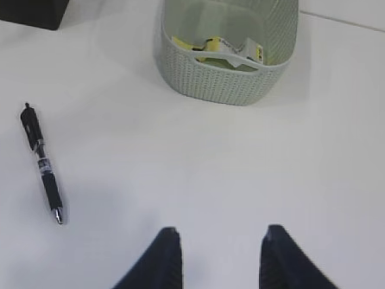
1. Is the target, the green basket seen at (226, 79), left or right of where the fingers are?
I'm going with right.
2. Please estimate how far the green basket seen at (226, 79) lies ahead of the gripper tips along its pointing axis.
That'd be 35.4 cm.
